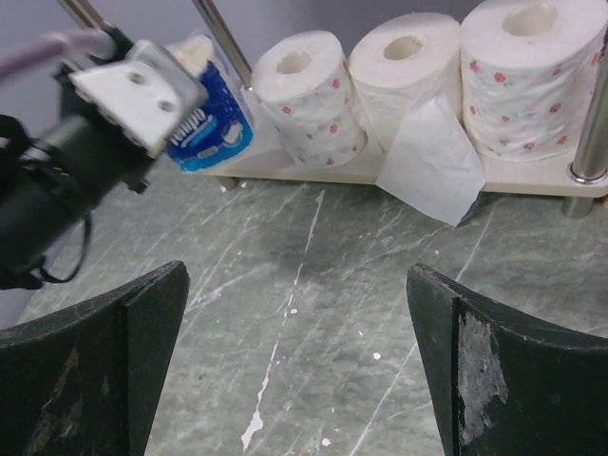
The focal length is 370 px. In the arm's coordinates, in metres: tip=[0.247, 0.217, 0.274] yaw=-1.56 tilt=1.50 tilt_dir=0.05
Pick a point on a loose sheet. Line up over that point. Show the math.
Loose sheet: at (432, 157)
Going straight down, the gripper lands at: (418, 391)
Error right in the picture ≈ 0.060 m
Error up in the picture ≈ 0.189 m
Picture right, in the arm's axes = (cos(yaw), sin(yaw)) = (cos(-1.56), sin(-1.56)) = (0.011, -1.000)
Picture up, in the arm's axes = (-sin(yaw), cos(yaw)) = (1.000, 0.011)
Move = error right × picture right + error up × picture up = 0.060 × (0.011, -1.000) + 0.189 × (1.000, 0.011) = (0.190, -0.058) m
Target = tip + move = (0.247, 0.217) + (0.190, -0.058) = (0.437, 0.159) m
Length of the move = √(0.190² + (-0.058)²) = 0.199 m
Already lined up (within 0.02 m)? 0.199 ≥ 0.02, so no
